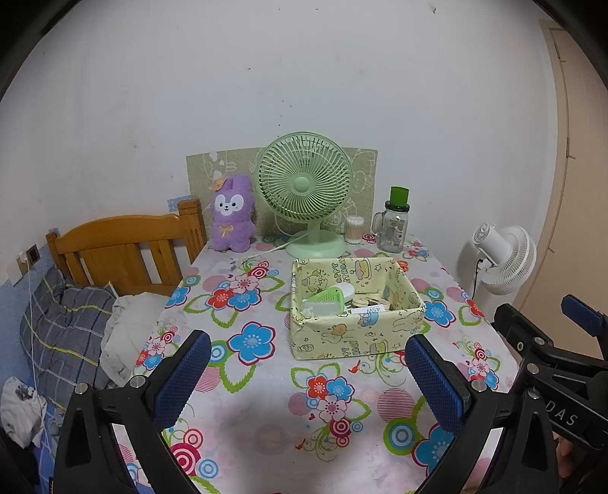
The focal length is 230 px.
Estimate depth: the cotton-swab jar at pixel x=354, y=229. [cm] Answer: roughly 69.0 cm
The cotton-swab jar at pixel x=354, y=229 to point x=170, y=323, how far (cm)? Answer: roughly 55.6 cm
Between the pale yellow cartoon-print storage box at pixel x=357, y=338 and the purple plush toy at pixel x=231, y=213, which is nearer the lens? Answer: the pale yellow cartoon-print storage box
Which is at less depth: the green desk fan at pixel x=304, y=190 or the floral tablecloth at pixel x=266, y=399? Answer: the floral tablecloth
How far from the camera would you say the green lid at pixel x=399, y=196 is (cm)? Answer: roughly 58.3 cm
The wooden bed headboard at pixel x=125, y=247 is how far from the camera (cm)? Answer: roughly 70.6 cm
Which sits in front relative to the camera, point x=414, y=453 or point x=254, y=278? Answer: point x=414, y=453
How far is point x=170, y=323 from me, looking through this camera (cm)? Answer: roughly 40.8 cm
